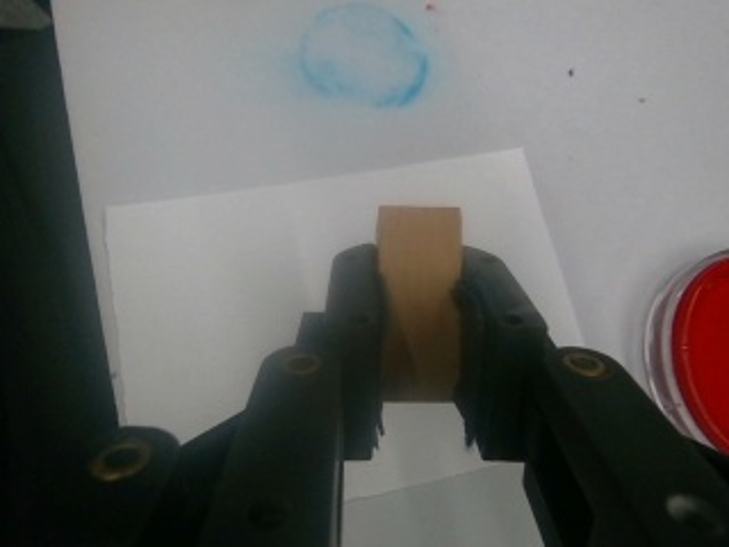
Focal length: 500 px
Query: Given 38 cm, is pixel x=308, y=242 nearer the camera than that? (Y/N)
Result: Y
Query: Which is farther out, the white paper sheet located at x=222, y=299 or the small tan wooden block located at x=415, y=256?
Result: The white paper sheet, I'd say.
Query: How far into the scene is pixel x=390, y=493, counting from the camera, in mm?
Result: Roughly 148 mm.
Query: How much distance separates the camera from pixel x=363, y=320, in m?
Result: Estimated at 0.082 m.
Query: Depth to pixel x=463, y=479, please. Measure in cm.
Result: Close to 15.1 cm.
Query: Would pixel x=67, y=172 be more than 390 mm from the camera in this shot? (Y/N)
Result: N
